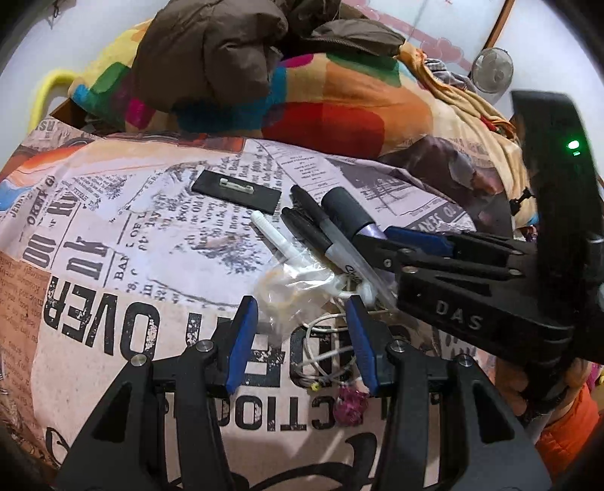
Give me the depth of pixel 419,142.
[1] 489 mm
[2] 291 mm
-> 2
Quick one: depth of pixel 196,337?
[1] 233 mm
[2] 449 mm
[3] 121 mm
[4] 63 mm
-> 3
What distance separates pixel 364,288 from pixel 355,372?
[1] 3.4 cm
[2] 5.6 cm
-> 2
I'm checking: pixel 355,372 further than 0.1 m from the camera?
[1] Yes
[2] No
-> 1
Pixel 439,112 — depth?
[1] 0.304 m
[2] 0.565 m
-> 1
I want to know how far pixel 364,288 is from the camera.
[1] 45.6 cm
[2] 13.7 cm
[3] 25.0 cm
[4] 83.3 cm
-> 2
